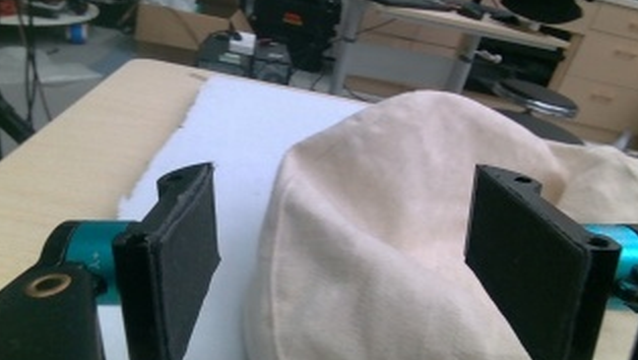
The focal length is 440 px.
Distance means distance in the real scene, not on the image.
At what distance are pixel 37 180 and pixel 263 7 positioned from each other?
8.651ft

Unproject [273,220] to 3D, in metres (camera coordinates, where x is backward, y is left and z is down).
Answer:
(-0.169, 0.018, 0.016)

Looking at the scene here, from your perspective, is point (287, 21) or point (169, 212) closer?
point (169, 212)

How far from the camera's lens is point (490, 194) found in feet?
0.315

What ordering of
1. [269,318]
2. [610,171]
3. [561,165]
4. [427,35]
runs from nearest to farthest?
[269,318]
[610,171]
[561,165]
[427,35]

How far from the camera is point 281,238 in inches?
6.43

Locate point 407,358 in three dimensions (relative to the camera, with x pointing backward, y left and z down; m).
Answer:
(-0.129, -0.025, 0.052)

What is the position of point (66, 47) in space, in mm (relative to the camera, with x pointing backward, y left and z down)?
(-2280, 1350, -705)

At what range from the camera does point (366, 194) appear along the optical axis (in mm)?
205

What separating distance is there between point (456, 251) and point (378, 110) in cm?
8.3

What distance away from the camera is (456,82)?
2078 millimetres

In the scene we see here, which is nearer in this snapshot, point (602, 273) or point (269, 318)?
point (602, 273)

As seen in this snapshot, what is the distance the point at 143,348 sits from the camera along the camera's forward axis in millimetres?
71

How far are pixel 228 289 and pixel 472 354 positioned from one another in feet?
0.351

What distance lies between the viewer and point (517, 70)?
2856 mm

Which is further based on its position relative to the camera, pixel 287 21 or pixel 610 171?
pixel 287 21

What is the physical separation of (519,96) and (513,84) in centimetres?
10.7

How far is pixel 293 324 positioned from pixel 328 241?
3.2cm

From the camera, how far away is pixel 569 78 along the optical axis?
2818 mm

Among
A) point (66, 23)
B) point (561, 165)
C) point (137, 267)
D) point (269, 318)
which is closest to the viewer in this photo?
point (137, 267)

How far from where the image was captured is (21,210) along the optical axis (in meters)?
0.230

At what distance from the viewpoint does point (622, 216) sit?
197mm

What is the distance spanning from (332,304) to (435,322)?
0.105ft
